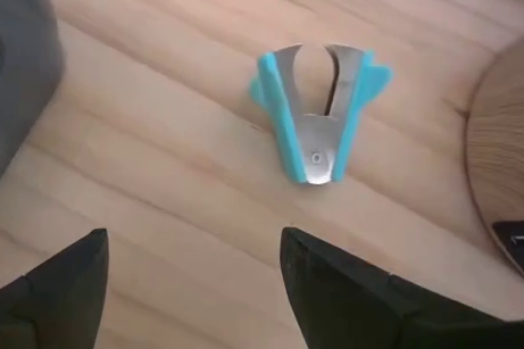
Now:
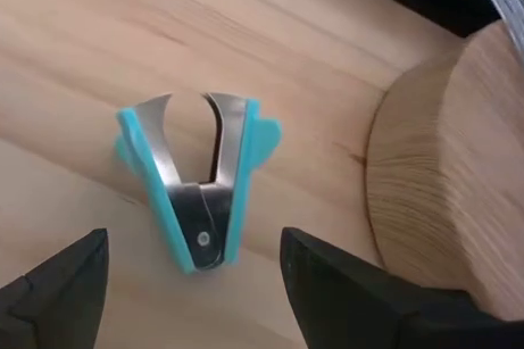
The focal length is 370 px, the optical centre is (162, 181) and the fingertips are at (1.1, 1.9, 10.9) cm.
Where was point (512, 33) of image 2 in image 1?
out of view
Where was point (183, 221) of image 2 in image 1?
[301, 141]
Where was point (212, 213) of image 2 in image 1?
[325, 138]
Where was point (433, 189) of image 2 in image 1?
out of view
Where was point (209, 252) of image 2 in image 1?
[320, 169]
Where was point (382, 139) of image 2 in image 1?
[488, 93]
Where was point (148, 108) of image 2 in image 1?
[282, 55]
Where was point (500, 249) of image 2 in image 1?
out of view
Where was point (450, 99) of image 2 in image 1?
out of view
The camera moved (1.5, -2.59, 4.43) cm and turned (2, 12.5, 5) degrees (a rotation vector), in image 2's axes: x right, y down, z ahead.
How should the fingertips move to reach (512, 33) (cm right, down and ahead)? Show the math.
Same point in image 1: out of view, so can't triangulate
Estimated depth: about 13.7 cm
Right of the camera = (x - centre x) * depth / focal length = (512 - 162) * 13.7 / 370 = 13.0 cm
Down from the camera = (y - centre y) * depth / focal length = (33 - 181) * 13.7 / 370 = -5.5 cm
From the fingertips = (right, down, depth) - fingertips = (13.0, -5.5, 13.7) - (1.1, 1.9, 10.9) = (11.9, -7.4, 2.8) cm
If I closed now, would that point be between the fingertips? no
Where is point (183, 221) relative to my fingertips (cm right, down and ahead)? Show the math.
Same point in image 1: (301, 141)
Lens distortion: small
Without the rotation = (301, 141) rotated by (-2, -12.5, -5) degrees = (211, 148)
Disparity in y = 148 - 221 = -73 px
Pixels from centre = 148 - 181 = -33 px
Depth = (focal length * move down - pixels from centre * move ahead) / disparity = (370 * (-2.59) - (-33) * 4.43) / (-73) = (-958.3 - (-146.19)) / (-73) = -812.11 / (-73) = 11.1 cm
Right of the camera = (x - centre x) * depth / focal length = (183 - 162) * 11.1 / 370 = 0.6 cm
Down from the camera = (y - centre y) * depth / focal length = (221 - 181) * 11.1 / 370 = 1.2 cm
From the fingertips = (right, down, depth) - fingertips = (0.6, 1.2, 11.1) - (1.1, 1.9, 10.9) = (-0.5, -0.7, 0.2) cm
If I closed now, would that point be between the fingertips? yes
